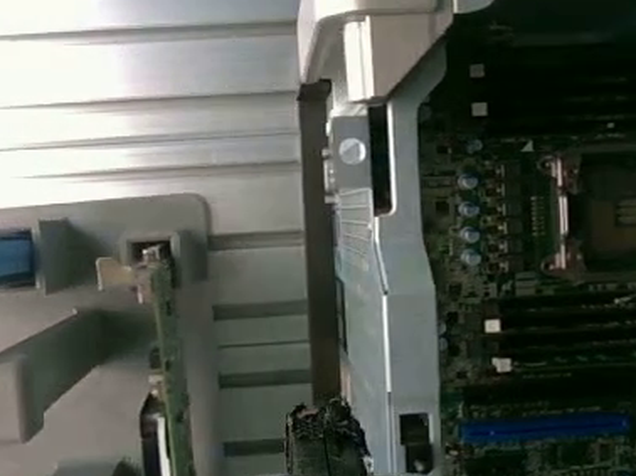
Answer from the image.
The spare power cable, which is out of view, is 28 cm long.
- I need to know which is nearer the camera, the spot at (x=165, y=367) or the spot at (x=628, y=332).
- The spot at (x=165, y=367).
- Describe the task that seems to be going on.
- Assembling or servicing a computer
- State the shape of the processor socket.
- Roughly square
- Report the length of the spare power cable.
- The spare power cable is 28 cm long.
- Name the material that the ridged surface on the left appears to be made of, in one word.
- Metal
